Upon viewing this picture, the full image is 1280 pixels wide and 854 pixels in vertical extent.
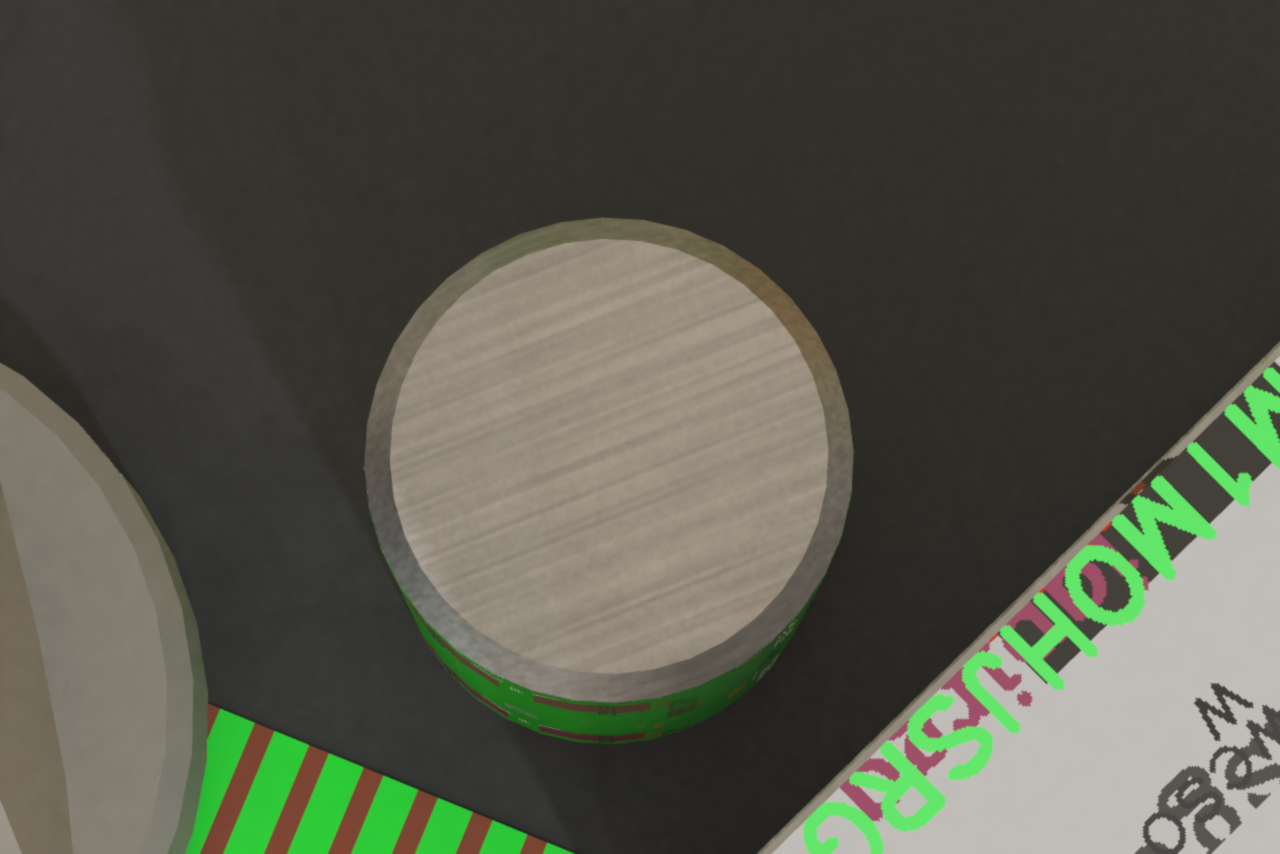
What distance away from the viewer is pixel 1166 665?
0.45 m

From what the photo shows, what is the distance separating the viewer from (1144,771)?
1.482 feet

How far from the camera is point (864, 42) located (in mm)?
759

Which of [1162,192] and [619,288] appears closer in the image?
[619,288]

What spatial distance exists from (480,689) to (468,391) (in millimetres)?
78

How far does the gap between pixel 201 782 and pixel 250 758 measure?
1.1cm

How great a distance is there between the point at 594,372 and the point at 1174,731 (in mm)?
202

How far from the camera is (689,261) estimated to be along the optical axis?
0.64m

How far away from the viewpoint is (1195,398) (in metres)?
0.75

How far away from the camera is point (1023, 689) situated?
0.45 meters

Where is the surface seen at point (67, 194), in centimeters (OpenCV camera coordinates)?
(-10.2, -4.1, 75.4)

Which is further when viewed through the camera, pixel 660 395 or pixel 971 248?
pixel 971 248

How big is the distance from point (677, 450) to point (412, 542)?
4.2 centimetres

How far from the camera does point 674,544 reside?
636mm

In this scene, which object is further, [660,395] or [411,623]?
[411,623]

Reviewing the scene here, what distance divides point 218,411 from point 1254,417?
1.064 feet

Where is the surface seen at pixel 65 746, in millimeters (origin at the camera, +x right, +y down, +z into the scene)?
(-95, 53, 705)

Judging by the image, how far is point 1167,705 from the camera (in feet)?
1.49

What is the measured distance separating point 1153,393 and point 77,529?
19.1 centimetres

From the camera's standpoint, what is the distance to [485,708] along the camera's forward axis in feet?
2.44

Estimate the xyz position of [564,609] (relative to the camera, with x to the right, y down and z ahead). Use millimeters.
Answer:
(-11, 27, 635)
